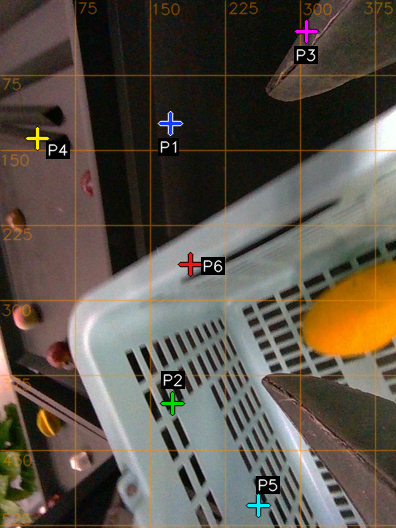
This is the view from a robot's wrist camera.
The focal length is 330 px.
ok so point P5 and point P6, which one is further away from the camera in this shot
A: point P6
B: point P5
B
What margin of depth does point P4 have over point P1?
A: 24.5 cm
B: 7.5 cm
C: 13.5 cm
A
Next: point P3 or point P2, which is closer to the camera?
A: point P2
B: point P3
B
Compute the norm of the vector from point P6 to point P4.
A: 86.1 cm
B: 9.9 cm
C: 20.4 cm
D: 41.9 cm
A
